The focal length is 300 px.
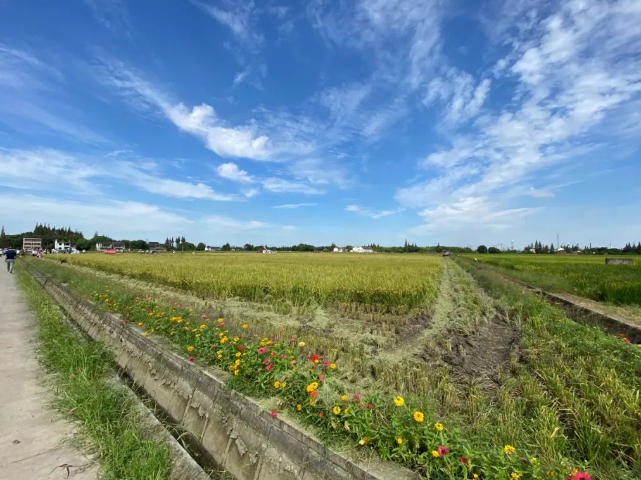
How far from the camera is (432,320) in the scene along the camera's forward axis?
7.64 meters

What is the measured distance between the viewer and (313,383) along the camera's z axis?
9.17 feet

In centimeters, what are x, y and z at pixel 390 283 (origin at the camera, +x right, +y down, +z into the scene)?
(243, 154, 1023)

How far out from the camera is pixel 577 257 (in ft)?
150

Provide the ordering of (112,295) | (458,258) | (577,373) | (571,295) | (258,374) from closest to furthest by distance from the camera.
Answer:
1. (258,374)
2. (577,373)
3. (112,295)
4. (571,295)
5. (458,258)

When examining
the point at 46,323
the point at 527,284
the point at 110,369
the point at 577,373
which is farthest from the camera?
the point at 527,284

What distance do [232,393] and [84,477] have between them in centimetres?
131

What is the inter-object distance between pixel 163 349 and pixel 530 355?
579cm

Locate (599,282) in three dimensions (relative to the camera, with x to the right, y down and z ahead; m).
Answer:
(11.26, 1.76, 11.90)

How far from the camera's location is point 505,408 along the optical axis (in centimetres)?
301

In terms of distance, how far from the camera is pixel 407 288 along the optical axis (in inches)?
354

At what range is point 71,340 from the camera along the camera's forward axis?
5.53 metres

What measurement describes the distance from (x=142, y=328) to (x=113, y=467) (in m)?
3.39

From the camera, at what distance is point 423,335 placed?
638 centimetres

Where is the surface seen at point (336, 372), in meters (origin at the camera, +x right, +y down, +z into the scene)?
(0.22, 1.79, 3.92)

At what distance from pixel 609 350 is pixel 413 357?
114 inches

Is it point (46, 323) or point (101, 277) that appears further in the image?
point (101, 277)

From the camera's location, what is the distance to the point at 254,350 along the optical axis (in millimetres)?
3613

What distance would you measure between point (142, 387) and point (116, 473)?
2.41 metres

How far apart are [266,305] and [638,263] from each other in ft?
99.4

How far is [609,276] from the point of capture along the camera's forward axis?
14.0m

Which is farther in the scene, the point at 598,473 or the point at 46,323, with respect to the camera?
the point at 46,323

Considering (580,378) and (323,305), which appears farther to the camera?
(323,305)
